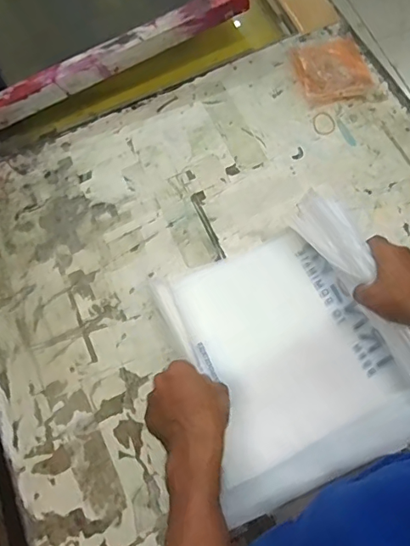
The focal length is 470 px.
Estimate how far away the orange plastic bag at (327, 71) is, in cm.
75.1
